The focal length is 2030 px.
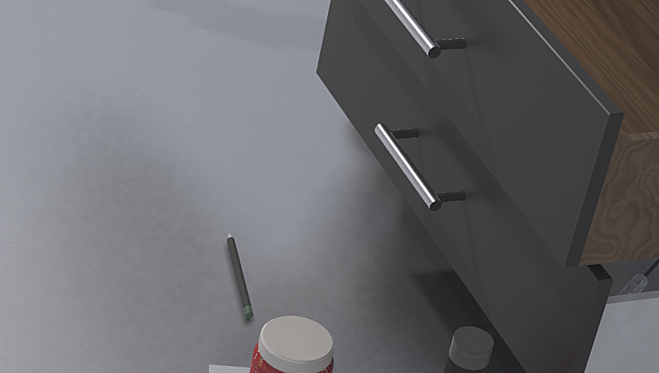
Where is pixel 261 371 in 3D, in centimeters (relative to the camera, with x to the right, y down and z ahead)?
(-5.4, 14.6, 161.3)

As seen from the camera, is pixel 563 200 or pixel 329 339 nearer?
pixel 563 200

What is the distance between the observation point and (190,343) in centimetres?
179.8

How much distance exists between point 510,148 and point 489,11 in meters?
0.104

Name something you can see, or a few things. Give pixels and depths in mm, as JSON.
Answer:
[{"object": "pen", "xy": [239, 277], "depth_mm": 1878}]

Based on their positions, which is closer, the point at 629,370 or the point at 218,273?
the point at 629,370

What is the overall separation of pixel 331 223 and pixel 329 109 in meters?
0.209

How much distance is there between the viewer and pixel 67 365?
174.4cm

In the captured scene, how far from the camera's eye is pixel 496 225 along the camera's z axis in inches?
63.31

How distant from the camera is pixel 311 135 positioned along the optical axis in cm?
211.3

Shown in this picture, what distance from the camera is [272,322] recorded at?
1.630 m

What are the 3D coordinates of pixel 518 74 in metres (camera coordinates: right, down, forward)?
(0.138, -0.082, 1.486)

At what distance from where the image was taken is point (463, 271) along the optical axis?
166.5 cm

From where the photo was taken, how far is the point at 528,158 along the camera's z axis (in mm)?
1484

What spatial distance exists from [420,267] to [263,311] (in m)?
0.181

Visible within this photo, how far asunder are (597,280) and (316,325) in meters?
0.265

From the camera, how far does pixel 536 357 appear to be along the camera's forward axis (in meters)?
1.567

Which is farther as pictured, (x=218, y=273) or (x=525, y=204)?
(x=218, y=273)
